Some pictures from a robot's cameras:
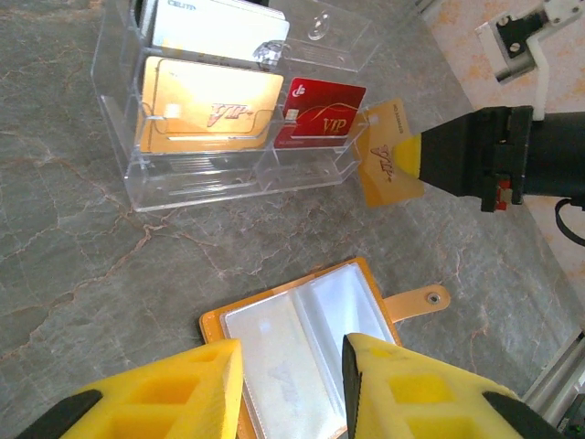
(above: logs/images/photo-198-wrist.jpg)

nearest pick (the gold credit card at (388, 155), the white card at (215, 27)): The white card
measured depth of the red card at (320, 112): 284 mm
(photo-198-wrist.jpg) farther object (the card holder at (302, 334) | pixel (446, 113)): Pixel (446, 113)
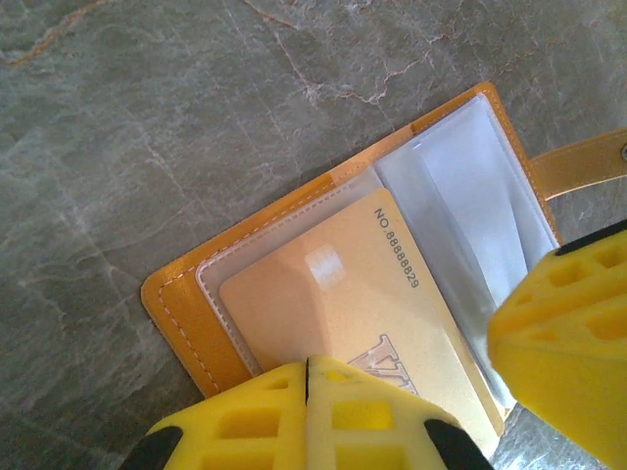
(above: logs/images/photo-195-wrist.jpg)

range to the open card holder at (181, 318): 85 mm
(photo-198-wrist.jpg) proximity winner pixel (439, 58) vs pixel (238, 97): Pixel (238, 97)
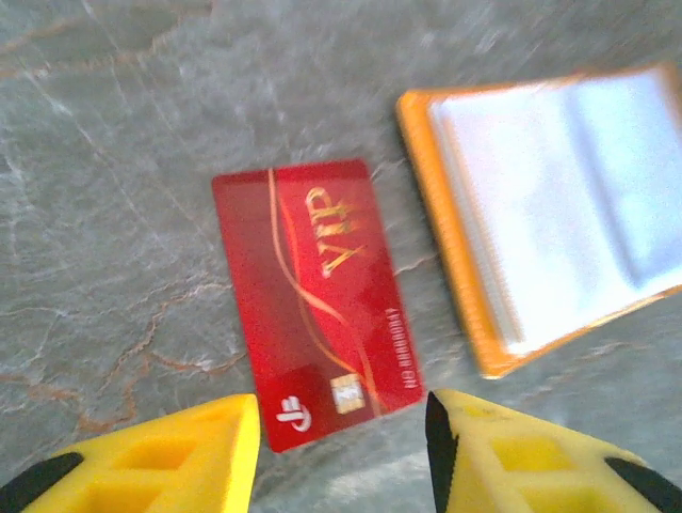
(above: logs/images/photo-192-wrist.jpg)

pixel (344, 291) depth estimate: 137 mm
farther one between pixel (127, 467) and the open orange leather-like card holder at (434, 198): The open orange leather-like card holder at (434, 198)
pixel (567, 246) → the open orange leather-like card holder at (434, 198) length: 59 mm
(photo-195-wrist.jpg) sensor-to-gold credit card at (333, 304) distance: 99 mm
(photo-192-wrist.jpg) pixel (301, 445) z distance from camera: 124 mm
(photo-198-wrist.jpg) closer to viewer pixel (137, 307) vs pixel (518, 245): Pixel (137, 307)
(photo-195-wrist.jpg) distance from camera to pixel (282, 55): 111 mm
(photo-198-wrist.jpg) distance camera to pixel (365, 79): 467 mm
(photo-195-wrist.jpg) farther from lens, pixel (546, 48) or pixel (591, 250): Pixel (546, 48)
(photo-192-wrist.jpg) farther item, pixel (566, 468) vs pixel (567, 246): Pixel (567, 246)
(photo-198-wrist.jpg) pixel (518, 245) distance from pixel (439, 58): 381 mm
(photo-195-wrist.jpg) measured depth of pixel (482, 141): 155 mm
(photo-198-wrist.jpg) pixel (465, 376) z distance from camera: 67 mm
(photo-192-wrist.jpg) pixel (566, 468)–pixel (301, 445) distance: 81 mm
